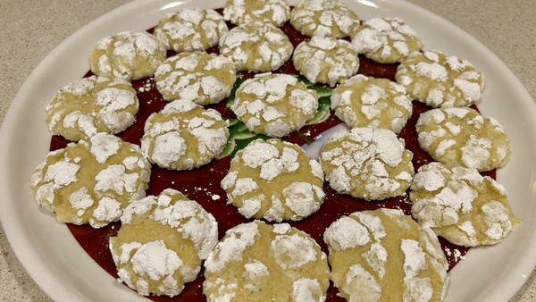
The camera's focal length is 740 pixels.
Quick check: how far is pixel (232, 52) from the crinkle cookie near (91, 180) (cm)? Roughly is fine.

Straight line: 12 centimeters.

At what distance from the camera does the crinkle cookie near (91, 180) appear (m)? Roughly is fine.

Maybe 0.37 meters.

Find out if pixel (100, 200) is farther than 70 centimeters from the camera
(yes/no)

no

